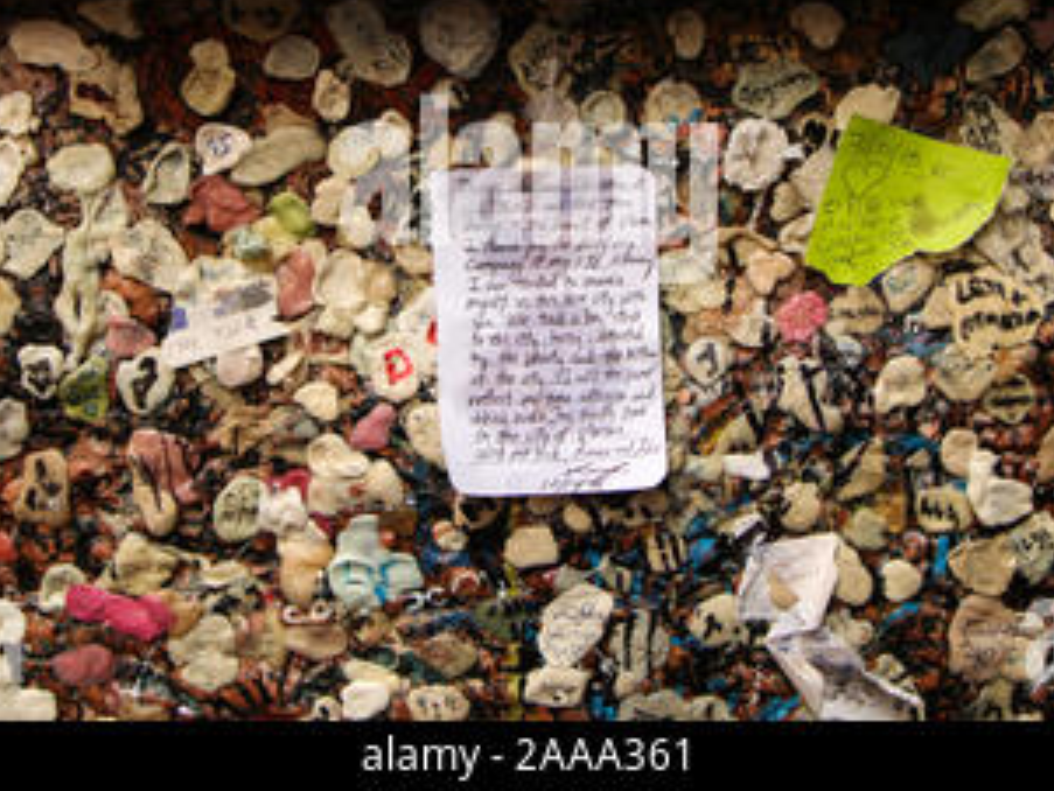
larger of pair the green sticky note located at (898, 201) and the handwritten note located at (548, 330): handwritten note
width (the handwritten note located at (548, 330)) (millimeters): 95
measured depth of the handwritten note located at (548, 330) (millimeters): 727
the green sticky note located at (898, 201) width (real) (millimeters): 64
